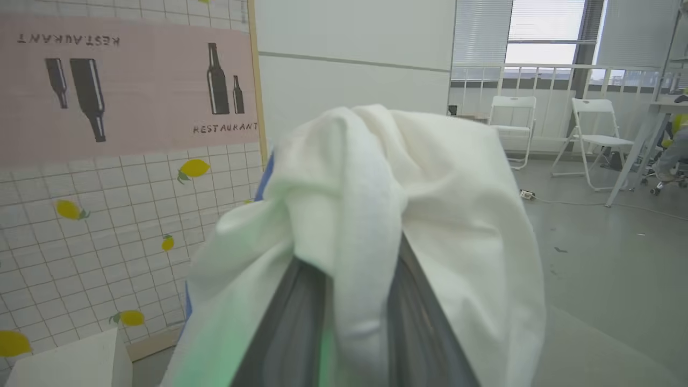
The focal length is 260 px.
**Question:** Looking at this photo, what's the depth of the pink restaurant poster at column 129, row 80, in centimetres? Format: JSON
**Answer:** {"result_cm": 46.1}

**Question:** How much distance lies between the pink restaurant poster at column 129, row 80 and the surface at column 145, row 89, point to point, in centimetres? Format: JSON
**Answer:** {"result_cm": 2.7}

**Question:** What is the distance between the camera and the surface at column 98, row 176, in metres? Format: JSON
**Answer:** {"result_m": 0.470}

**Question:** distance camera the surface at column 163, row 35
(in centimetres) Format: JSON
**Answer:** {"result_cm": 47.1}

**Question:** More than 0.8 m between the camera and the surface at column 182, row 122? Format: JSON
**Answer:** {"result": false}

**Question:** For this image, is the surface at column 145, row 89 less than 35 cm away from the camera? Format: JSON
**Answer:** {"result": false}

